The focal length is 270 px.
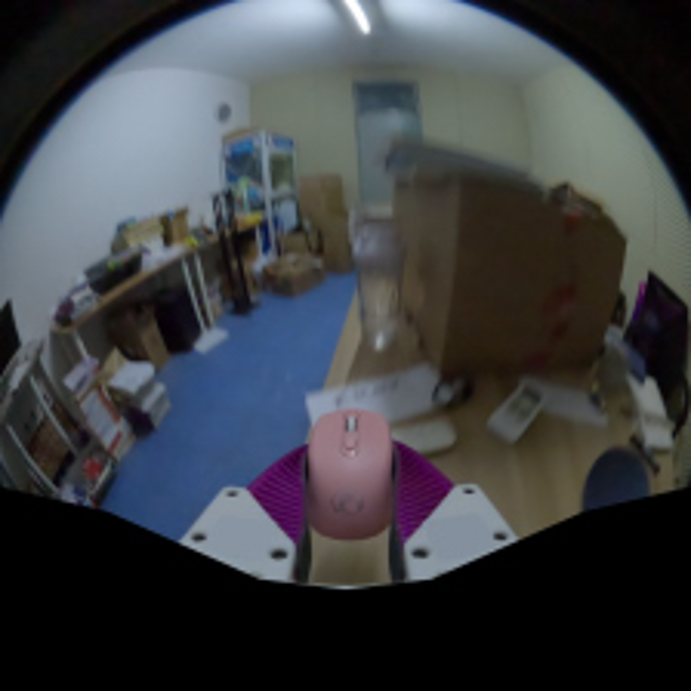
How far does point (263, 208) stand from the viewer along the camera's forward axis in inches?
108.60

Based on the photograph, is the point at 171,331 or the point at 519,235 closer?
the point at 519,235

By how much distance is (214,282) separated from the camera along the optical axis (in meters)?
2.508

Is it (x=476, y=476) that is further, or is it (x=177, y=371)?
(x=177, y=371)

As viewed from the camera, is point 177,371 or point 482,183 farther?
point 177,371

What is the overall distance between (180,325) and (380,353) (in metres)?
1.837

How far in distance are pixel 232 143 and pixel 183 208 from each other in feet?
4.496

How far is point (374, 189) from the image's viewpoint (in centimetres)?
308.4

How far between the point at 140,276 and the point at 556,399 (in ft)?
6.686

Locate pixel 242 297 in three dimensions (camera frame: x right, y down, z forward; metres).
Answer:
(-0.972, -0.441, 2.374)

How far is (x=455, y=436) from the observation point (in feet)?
1.049

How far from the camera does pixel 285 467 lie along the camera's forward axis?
118mm

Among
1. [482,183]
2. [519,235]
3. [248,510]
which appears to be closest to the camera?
[248,510]

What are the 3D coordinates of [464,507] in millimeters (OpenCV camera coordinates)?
(44, 61, 80)

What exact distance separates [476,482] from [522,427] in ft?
0.366

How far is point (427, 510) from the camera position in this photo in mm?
83

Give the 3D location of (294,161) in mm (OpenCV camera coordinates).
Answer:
(-699, -2483, 3001)

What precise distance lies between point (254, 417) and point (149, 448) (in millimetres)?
668

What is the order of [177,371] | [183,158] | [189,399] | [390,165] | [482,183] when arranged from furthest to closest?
[183,158], [177,371], [189,399], [390,165], [482,183]

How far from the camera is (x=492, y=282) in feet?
1.084

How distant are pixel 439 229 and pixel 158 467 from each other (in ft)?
4.905

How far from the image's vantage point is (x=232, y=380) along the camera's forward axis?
1.595 meters

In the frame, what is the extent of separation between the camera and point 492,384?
0.412m
